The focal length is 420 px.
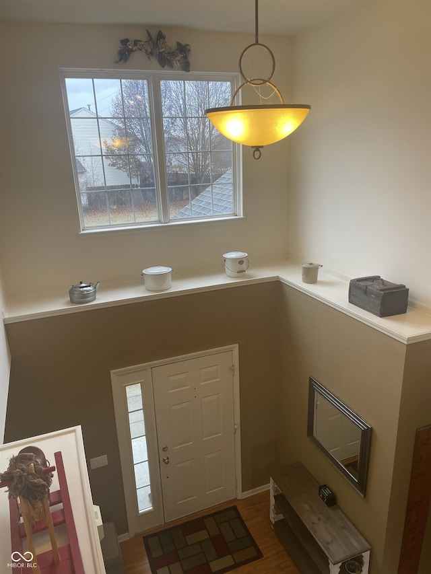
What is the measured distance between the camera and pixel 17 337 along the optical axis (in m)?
3.39

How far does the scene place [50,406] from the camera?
3641 mm

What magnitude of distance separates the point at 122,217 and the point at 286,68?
2.21 m

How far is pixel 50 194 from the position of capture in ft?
12.1

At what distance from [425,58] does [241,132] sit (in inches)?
63.2

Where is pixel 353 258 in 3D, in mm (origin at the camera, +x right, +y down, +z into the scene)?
(1220, -250, 3715)

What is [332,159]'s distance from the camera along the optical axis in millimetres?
3797

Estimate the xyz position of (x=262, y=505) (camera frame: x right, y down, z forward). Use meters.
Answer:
(0.52, 2.38, 4.57)

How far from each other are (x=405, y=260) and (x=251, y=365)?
188 centimetres

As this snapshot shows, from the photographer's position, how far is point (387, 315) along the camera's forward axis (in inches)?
119

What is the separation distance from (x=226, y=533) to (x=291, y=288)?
8.44 feet

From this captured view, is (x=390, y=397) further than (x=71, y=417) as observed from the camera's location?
No

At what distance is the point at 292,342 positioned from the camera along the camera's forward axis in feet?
13.5

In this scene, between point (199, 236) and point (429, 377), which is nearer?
point (429, 377)

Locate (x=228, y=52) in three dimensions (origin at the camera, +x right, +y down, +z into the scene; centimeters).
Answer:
(12, -220, 395)

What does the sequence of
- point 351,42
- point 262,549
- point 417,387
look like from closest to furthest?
1. point 417,387
2. point 351,42
3. point 262,549

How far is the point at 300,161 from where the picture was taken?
4273 millimetres

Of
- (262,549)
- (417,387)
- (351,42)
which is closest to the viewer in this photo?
(417,387)

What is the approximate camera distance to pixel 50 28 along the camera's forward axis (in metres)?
3.38

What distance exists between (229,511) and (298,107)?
13.6 feet

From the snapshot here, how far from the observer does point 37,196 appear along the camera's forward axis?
3.64 m

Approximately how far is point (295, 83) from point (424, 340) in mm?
2832

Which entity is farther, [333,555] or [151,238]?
[151,238]
